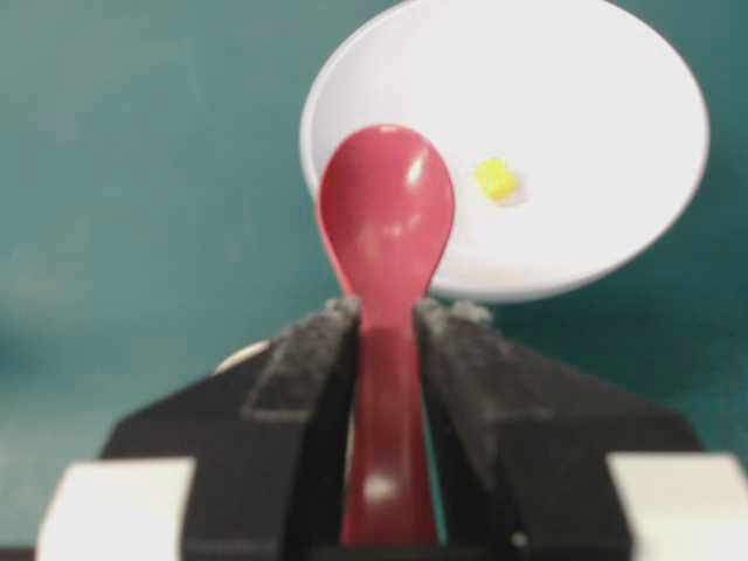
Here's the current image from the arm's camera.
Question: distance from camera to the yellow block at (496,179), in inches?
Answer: roughly 13.0 in

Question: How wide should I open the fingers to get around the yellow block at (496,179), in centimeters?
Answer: roughly 1.5 cm

